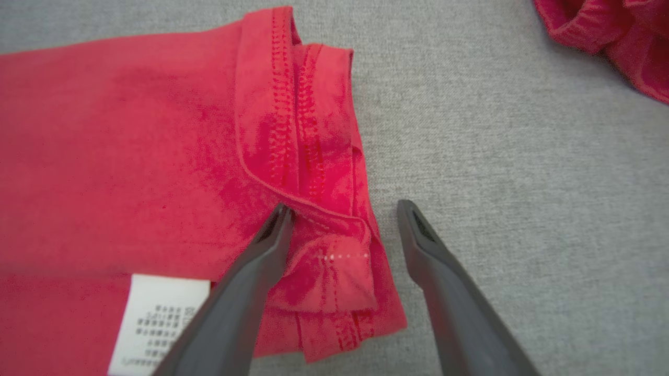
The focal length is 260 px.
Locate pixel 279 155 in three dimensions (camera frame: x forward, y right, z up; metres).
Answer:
(0.088, -0.018, 0.011)

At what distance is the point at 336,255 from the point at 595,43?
158 millimetres

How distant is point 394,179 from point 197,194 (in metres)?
0.077

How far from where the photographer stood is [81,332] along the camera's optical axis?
0.274ft

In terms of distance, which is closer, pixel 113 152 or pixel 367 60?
pixel 113 152

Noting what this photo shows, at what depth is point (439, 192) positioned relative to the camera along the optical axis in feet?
0.342

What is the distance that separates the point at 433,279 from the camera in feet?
0.233

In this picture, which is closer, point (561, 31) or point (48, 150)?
point (48, 150)

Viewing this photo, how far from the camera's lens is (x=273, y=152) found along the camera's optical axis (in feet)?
0.290

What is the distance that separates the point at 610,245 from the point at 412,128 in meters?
0.096

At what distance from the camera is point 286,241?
89 millimetres

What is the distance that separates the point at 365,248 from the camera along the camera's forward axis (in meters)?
0.087

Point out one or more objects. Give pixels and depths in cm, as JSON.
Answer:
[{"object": "white care label", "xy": [157, 318], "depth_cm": 8.4}]

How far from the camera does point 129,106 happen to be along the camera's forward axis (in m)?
0.100

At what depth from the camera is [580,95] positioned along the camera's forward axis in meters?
0.121

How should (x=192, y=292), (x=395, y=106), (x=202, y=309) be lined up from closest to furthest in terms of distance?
(x=202, y=309)
(x=192, y=292)
(x=395, y=106)

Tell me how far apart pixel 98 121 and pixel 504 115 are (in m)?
0.171

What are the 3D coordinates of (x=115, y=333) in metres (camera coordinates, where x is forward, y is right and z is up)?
(0.082, -0.073, -0.050)
